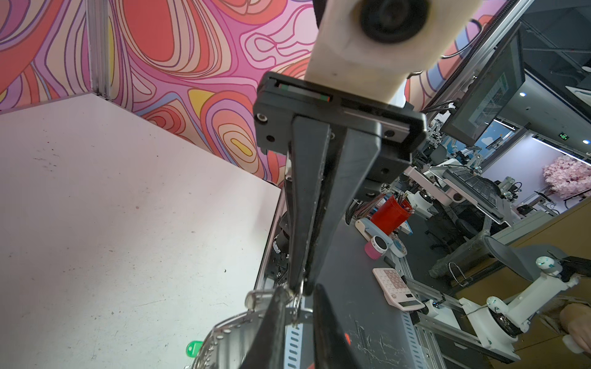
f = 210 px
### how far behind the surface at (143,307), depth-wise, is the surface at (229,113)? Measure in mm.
367mm

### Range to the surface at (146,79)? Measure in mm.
715mm

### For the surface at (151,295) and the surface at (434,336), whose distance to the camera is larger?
The surface at (434,336)

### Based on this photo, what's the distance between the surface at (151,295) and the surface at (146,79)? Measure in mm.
671mm

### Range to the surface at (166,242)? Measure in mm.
469mm

